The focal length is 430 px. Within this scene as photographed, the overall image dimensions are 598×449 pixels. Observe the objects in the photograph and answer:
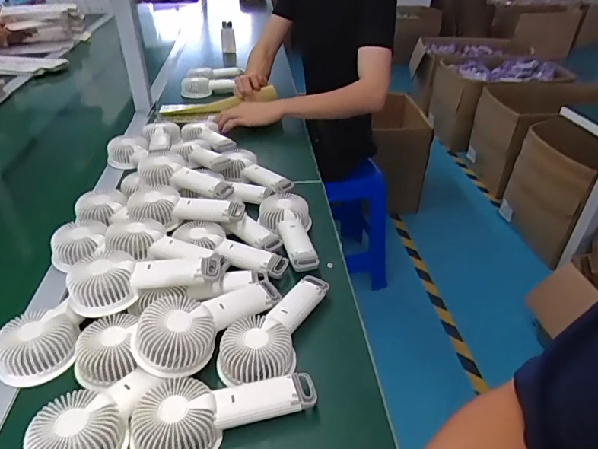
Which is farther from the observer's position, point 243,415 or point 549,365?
point 243,415

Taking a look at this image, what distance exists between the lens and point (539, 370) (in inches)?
13.99

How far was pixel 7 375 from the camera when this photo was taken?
0.475 m

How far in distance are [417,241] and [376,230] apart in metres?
0.300

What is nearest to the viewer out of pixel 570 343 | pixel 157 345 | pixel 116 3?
pixel 570 343

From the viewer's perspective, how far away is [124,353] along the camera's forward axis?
1.560ft

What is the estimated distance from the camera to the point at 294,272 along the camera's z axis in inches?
24.39

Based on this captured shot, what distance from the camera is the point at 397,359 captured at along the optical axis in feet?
5.195

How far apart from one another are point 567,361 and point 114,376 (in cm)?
43.2

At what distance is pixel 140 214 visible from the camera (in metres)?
0.646

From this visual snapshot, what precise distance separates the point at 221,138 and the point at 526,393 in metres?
0.702

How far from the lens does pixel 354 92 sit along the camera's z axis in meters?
1.026

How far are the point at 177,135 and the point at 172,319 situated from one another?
565mm

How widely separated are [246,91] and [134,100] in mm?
300

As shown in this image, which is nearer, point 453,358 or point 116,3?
point 116,3

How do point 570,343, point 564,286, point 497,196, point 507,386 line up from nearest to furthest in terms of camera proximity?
point 570,343
point 507,386
point 564,286
point 497,196

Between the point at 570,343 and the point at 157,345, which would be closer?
the point at 570,343

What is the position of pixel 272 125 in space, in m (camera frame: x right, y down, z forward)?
(-0.062, -0.235, 1.022)

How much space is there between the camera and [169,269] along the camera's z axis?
1.764ft

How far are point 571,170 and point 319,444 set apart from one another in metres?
1.597

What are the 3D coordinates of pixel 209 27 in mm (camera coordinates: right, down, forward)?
(-544, -1197, 2630)

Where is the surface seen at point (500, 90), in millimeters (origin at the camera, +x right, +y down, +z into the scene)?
(1025, -684, 2202)

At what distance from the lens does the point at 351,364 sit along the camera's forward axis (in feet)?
1.712
